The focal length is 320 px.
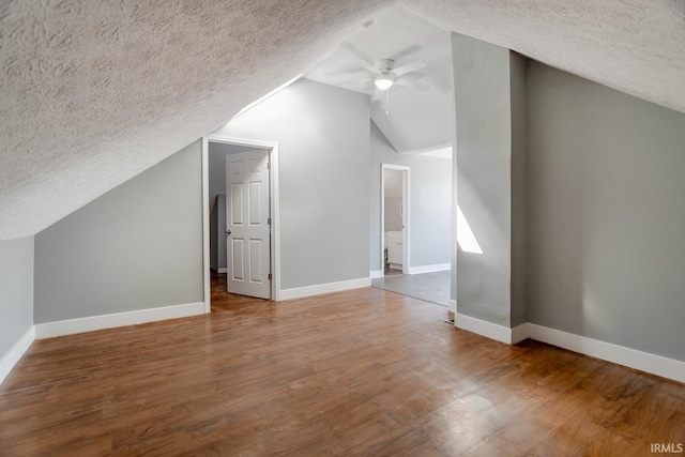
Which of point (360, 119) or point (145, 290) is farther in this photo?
point (360, 119)

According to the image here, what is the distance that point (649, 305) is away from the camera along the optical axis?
2.43 meters

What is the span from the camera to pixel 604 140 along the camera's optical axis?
2.64 m

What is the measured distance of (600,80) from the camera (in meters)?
2.32

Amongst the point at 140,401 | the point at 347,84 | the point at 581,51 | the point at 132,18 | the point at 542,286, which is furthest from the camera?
the point at 347,84

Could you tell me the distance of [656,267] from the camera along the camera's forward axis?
239 centimetres

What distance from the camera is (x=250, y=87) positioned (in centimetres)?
229

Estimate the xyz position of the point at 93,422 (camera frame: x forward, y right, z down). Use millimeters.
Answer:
(1862, -1461, 1137)

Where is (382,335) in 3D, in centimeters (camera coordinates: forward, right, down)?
(320, 41, 108)

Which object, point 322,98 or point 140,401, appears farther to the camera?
point 322,98

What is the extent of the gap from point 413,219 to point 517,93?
4.09 m

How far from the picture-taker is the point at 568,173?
285cm

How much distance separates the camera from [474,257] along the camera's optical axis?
129 inches

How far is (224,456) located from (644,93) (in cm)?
331

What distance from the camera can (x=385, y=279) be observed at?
20.2ft

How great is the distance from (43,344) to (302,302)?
2708mm

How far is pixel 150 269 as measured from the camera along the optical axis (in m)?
3.66

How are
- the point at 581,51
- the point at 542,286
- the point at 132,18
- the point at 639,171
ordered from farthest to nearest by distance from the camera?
the point at 542,286 → the point at 639,171 → the point at 581,51 → the point at 132,18

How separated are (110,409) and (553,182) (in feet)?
12.7

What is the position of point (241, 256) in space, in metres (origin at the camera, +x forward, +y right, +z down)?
(4.86, -1.55, 0.43)

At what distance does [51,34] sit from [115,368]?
2.73 m

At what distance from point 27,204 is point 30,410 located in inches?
50.8

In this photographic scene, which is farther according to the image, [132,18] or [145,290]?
[145,290]
